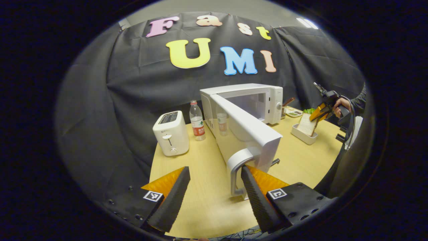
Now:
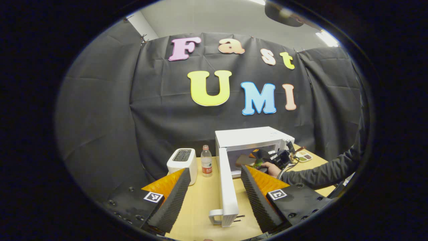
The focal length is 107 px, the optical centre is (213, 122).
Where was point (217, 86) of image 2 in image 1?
[197, 50]
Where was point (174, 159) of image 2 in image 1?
[160, 123]
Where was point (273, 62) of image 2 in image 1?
[250, 33]
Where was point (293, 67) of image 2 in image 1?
[270, 38]
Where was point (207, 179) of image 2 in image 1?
[201, 143]
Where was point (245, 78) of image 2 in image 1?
[224, 44]
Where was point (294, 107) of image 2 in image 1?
[274, 69]
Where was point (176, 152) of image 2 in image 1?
[161, 117]
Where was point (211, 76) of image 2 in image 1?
[190, 43]
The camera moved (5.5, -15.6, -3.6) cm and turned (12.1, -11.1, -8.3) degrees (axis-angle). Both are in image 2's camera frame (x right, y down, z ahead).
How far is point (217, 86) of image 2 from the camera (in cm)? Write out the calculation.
Match in image 1: (197, 50)
Lens distortion: too large to triangulate
Depth by eye ≈ 80.1 cm
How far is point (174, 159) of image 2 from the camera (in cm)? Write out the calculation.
Match in image 1: (160, 123)
Lens distortion: too large to triangulate
Depth by eye ≈ 51.4 cm
